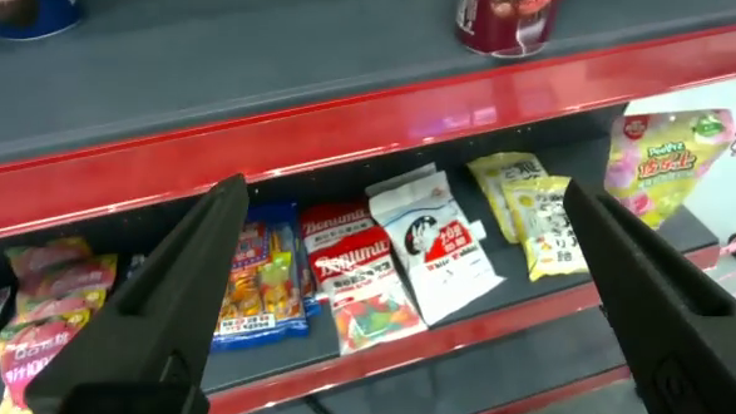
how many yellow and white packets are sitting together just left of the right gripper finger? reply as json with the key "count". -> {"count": 2}
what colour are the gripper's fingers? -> the gripper's fingers are black.
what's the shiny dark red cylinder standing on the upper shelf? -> a drink can, by the look of it
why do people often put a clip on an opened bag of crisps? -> it keeps air and moisture out so the crisps don't go stale as quickly.
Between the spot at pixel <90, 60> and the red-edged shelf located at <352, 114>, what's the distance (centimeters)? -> 21 centimeters
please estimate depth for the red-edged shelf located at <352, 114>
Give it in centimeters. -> 26 centimeters
